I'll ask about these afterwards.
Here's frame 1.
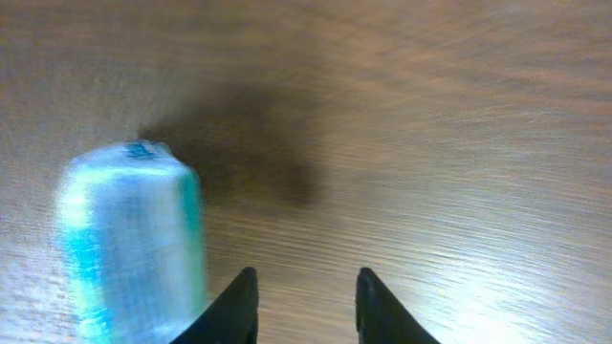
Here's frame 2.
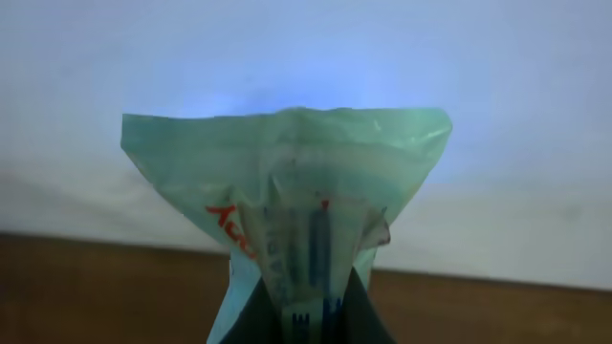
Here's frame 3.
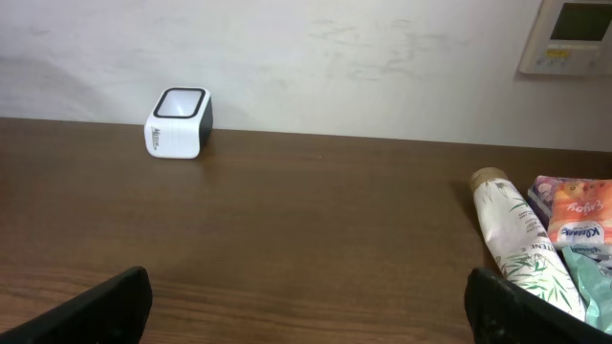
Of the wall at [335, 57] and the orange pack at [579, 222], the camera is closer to the orange pack.
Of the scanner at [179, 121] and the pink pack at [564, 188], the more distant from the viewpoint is the scanner.
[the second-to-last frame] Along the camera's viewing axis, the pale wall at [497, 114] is 0.170 m out.
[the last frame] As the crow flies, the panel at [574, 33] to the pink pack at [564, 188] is 0.303 m.
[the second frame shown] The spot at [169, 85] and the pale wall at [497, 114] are 0.198 m apart.
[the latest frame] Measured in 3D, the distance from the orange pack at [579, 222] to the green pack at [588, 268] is 0.047 m.
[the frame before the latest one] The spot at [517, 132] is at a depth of 0.174 m.
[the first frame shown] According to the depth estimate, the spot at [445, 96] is 0.104 m from the camera.
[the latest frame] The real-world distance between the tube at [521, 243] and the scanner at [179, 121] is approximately 0.488 m.
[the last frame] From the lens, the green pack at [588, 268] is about 0.286 m away.
